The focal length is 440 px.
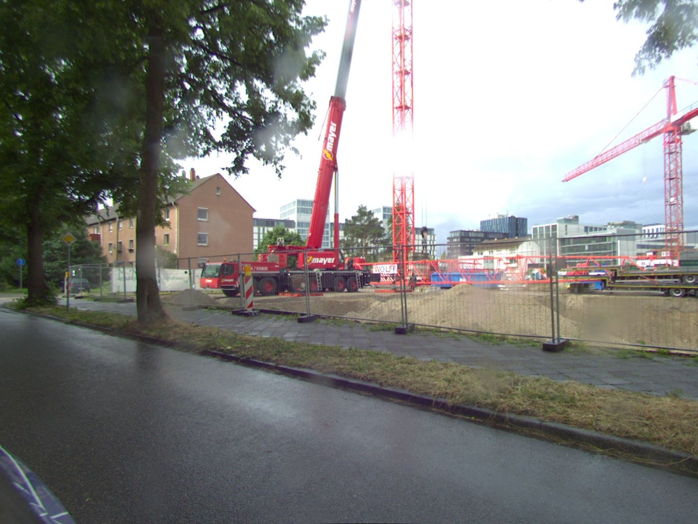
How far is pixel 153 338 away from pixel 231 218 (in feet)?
143

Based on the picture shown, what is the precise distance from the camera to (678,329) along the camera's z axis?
2433 centimetres

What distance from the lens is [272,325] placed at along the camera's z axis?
11.9 metres

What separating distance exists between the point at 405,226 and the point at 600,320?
3048 cm

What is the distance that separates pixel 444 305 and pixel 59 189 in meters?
18.8

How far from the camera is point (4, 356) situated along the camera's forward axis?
8.32m

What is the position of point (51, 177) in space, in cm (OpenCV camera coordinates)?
(-1225, -341, 1857)

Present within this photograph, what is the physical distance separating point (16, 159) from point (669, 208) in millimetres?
89905

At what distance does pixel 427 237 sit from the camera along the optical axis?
40965mm

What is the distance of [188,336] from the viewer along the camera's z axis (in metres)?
9.91

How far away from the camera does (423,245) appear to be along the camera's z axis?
9.54m

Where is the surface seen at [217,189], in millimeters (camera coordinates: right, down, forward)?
(-15113, -8163, 50907)

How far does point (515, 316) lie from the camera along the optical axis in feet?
70.9

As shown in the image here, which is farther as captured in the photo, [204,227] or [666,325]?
[204,227]

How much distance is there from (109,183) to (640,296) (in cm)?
3221

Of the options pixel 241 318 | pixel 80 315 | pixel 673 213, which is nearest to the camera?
pixel 241 318

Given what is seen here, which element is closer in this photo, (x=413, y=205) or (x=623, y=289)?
(x=623, y=289)

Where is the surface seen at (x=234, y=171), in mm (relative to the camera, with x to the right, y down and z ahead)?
(-3458, -2654, 13337)

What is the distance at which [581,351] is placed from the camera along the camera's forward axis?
20.1 m

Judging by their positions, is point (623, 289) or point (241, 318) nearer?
point (241, 318)

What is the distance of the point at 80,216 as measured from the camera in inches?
876

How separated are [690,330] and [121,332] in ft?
93.3

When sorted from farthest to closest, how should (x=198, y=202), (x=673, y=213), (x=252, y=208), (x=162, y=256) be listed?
(x=673, y=213) → (x=252, y=208) → (x=198, y=202) → (x=162, y=256)
